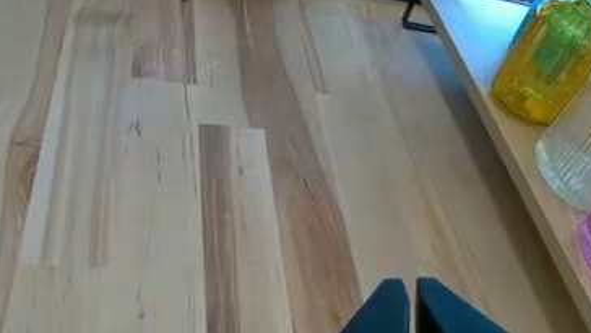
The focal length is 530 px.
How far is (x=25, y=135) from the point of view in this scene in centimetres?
32.4

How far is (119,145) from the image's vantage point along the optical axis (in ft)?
1.103

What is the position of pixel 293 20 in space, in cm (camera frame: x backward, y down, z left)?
(-48.7, -13.0, 0.0)

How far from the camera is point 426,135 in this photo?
419mm

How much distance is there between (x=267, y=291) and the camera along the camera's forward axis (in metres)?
0.287

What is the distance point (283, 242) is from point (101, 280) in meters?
0.099

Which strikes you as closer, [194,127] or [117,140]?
[117,140]

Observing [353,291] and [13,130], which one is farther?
[13,130]

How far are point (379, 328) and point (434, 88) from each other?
16.49 inches

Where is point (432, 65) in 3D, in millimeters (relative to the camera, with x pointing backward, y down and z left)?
(-495, -95, -131)

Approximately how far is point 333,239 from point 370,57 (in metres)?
0.214

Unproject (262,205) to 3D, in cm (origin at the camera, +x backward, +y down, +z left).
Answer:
(-32.8, 2.4, 1.9)

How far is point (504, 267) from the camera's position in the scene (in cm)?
33.8

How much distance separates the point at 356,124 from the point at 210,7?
0.543 ft

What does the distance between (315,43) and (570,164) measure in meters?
0.239

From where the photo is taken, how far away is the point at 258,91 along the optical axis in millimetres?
404

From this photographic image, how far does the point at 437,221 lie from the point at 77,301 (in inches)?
8.86

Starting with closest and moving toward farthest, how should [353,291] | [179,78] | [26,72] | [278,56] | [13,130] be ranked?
[353,291] < [13,130] < [26,72] < [179,78] < [278,56]

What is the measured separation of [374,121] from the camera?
41.4cm

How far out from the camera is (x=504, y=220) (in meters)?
0.372

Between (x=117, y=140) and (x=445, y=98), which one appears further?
(x=445, y=98)

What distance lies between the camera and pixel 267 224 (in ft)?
1.047

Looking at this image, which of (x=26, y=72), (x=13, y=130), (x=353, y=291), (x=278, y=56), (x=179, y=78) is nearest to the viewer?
(x=353, y=291)
